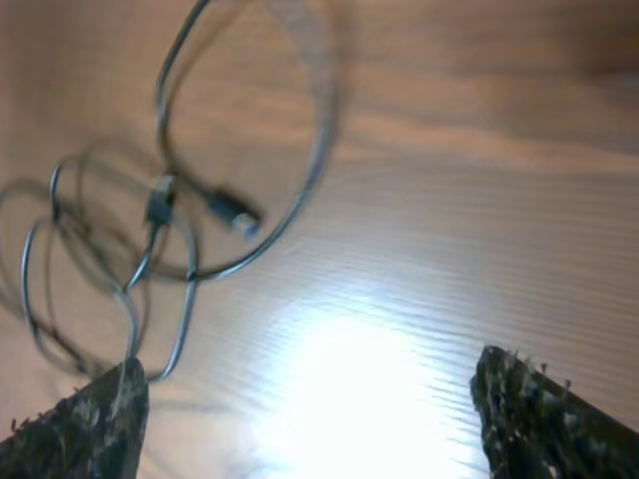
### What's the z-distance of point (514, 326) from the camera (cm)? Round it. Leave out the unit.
22

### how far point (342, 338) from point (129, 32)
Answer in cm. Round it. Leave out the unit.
25

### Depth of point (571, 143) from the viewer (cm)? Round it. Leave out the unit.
20

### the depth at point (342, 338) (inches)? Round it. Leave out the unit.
10

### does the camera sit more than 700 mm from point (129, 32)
no

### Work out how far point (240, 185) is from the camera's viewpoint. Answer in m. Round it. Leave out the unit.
0.27

